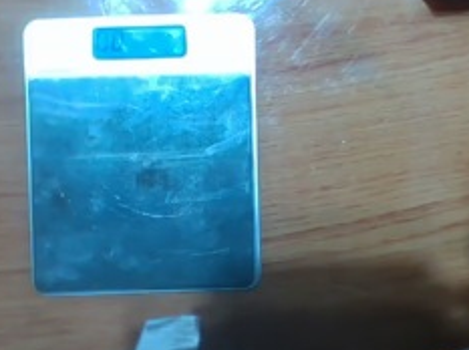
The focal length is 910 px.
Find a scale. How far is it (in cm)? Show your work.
Pixel: (141, 79)
Opposite edges: (138, 16), (147, 289)
Span in the image = sqrt((147 - 138)^2 + (289 - 16)^2) = 273 px
Real span ≈ 12.5 cm
Distance = focal length * real span / span in the image = 910 * 12.5 / 273 = 41.7 cm
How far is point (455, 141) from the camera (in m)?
0.424
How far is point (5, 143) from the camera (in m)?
0.425
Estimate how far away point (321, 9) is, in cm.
42.3
